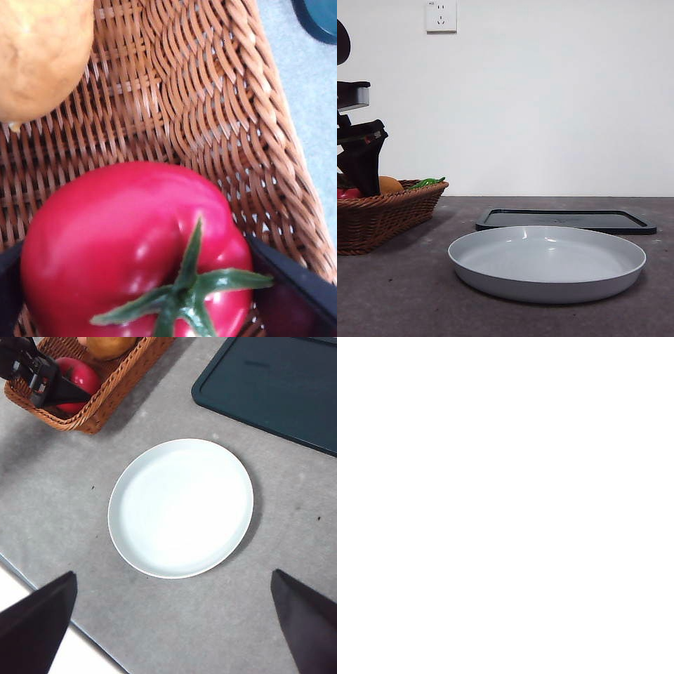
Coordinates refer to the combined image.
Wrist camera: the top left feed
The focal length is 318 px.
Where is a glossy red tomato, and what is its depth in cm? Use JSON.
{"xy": [121, 231], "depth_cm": 8.5}
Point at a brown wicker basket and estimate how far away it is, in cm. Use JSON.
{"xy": [190, 92], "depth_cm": 15.6}
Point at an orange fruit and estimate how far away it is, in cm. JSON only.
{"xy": [14, 49], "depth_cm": 11.2}
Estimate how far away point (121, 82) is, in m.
0.175
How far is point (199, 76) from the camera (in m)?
0.150
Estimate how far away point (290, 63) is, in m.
0.198
